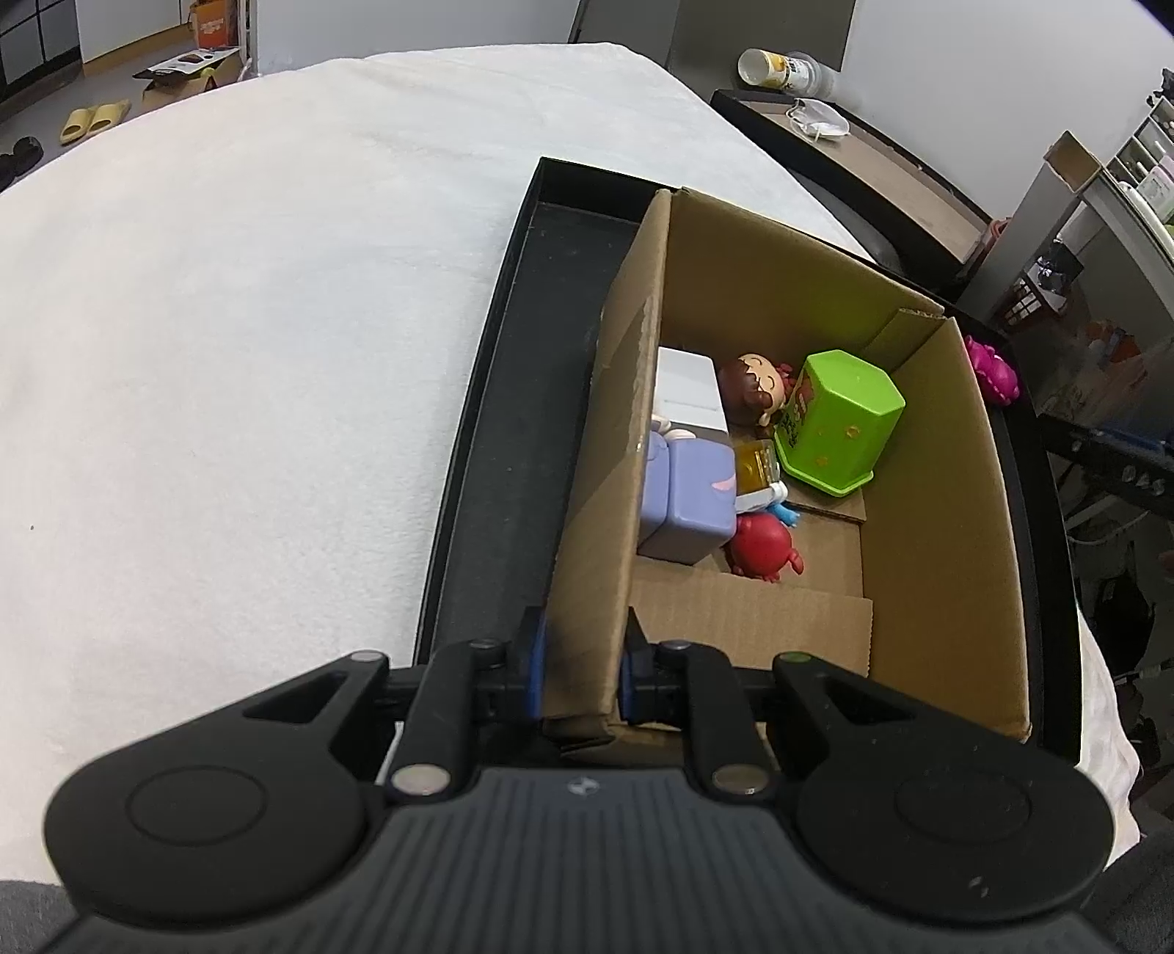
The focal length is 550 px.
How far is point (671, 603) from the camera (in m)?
0.209
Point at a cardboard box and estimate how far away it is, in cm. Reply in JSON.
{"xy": [907, 594], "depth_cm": 20.6}
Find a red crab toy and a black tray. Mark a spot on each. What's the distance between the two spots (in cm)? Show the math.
Red crab toy: at (760, 548), depth ~ 21.4 cm
Black tray: at (503, 505), depth ~ 22.2 cm
Offset across the image ~ 10.6 cm
Depth offset = 22.2 - 21.4 = 0.8 cm
Distance = sqrt(offset across the image**2 + depth offset**2) = sqrt(10.6**2 + 0.8**2) = 10.6 cm
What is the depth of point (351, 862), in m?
0.042
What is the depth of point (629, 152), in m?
0.383
